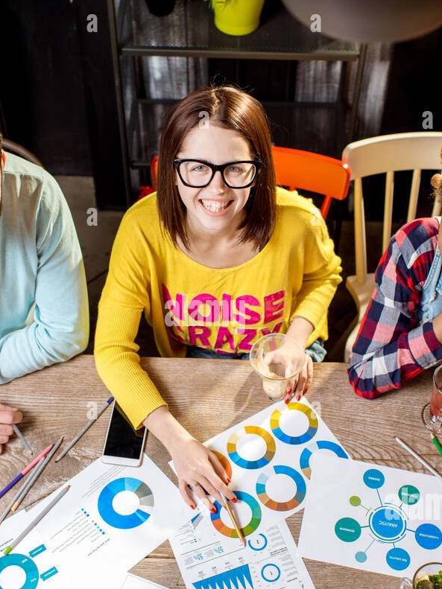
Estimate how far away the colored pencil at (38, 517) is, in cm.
127.4
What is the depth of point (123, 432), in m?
1.379
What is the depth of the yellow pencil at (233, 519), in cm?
126.9
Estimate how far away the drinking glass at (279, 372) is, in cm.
147.4
